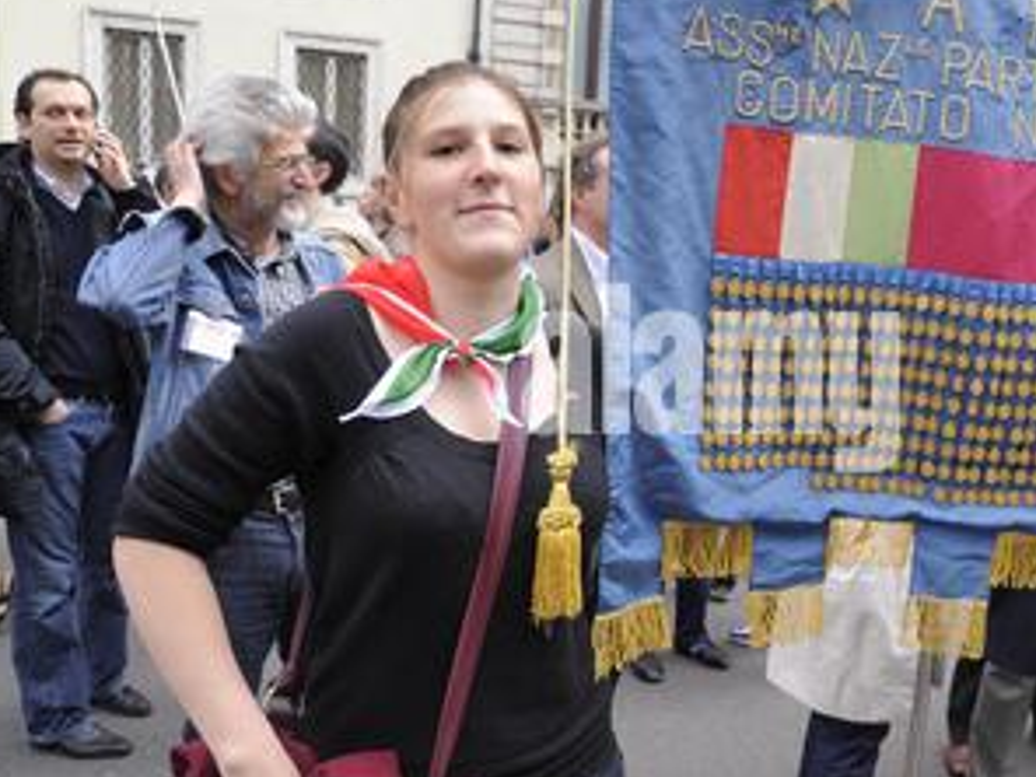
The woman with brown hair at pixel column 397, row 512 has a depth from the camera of 189 centimetres.
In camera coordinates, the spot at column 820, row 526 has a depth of 208 centimetres.
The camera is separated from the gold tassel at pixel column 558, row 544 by 189 centimetres.
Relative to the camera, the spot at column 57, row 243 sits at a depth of 367 centimetres.
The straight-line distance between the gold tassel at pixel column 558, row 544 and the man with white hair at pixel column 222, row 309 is 139 centimetres.
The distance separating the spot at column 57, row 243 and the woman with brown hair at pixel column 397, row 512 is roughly 216 centimetres.
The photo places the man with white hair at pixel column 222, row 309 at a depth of 303 centimetres.
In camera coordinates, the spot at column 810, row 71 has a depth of 200 centimetres.
